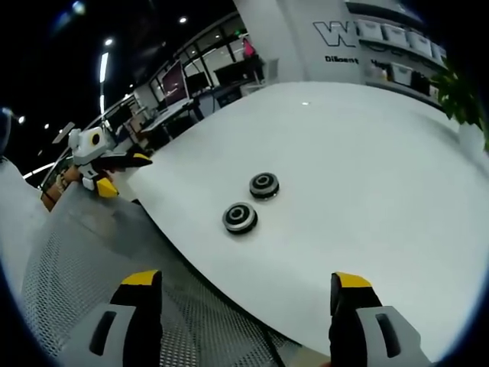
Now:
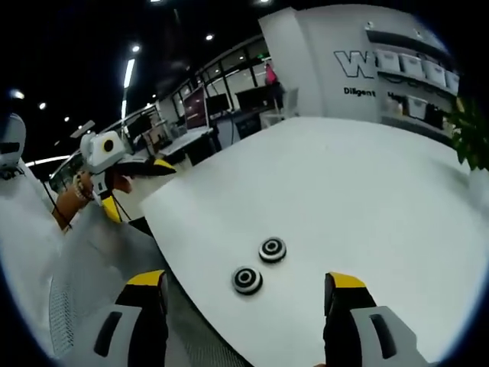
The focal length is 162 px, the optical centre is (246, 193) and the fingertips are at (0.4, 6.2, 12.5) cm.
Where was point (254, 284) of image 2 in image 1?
[248, 220]
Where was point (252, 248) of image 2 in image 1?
[242, 189]
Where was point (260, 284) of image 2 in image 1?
[254, 220]
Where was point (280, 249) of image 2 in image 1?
[272, 183]
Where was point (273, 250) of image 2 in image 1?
[264, 183]
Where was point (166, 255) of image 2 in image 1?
[154, 217]
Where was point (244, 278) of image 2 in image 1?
[236, 215]
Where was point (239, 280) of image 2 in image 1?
[231, 217]
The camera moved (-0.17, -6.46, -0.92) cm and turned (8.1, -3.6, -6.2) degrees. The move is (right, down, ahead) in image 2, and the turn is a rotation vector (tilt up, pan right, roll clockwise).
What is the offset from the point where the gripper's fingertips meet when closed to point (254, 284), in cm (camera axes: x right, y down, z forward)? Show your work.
In image 1: (248, 220)
Lens distortion: too large to triangulate
Depth ≈ 19.6 cm
Right of the camera ≈ 1.1 cm
Down from the camera ≈ 12.3 cm
Offset = (right, down, depth) − fingertips = (1.1, 12.3, 19.6) − (0.4, 6.2, 12.5) = (0.7, 6.1, 7.1) cm
Between the fingers? no
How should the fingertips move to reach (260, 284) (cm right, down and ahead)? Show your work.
In image 1: (254, 220)
Lens distortion: too large to triangulate
Depth ≈ 20.3 cm
Right of the camera ≈ 1.9 cm
Down from the camera ≈ 12.8 cm
Offset = (right, down, depth) − fingertips = (1.9, 12.8, 20.3) − (0.4, 6.2, 12.5) = (1.5, 6.6, 7.8) cm
Between the fingers? no
